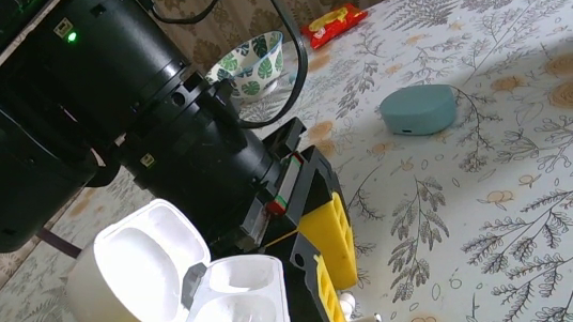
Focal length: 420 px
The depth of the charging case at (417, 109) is 32.7 centimeters.
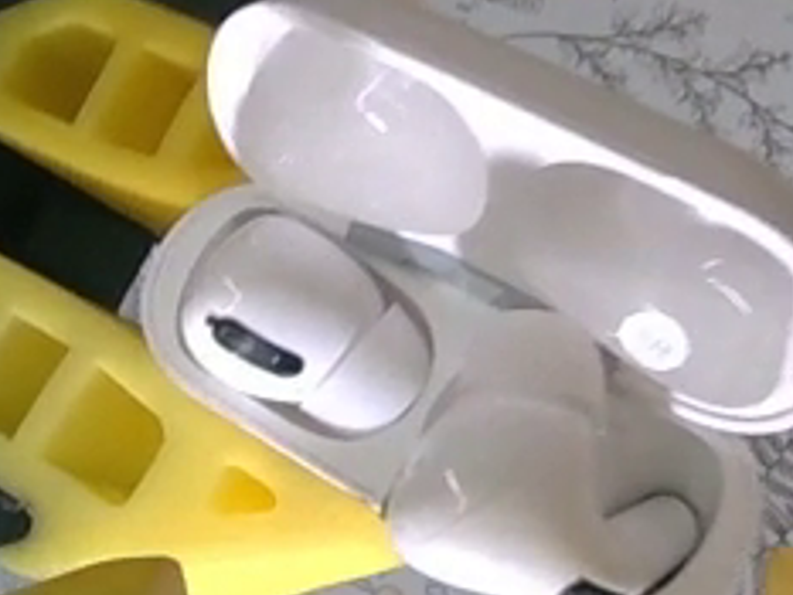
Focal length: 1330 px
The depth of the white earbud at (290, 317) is 11.2 centimeters.
